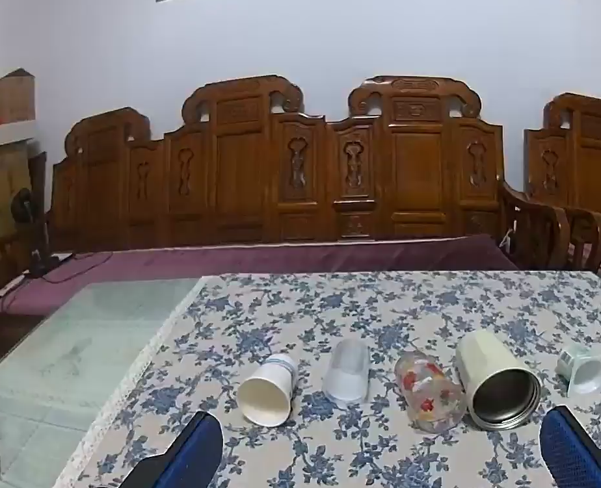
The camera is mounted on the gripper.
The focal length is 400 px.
Input: In this photo, does the white paper cup at (267, 391) lie less than 30 cm from the point the shot was taken from? Reply YES or NO.
Output: NO
Input: Can you tell how far the long carved wooden bench at (279, 171) is from the camera?
Output: 159.8 cm
Input: From the viewpoint of this shot, is the spot at (136, 460) under 20 cm away? Reply YES or NO.
Output: NO
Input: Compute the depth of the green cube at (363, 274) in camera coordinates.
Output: not in view
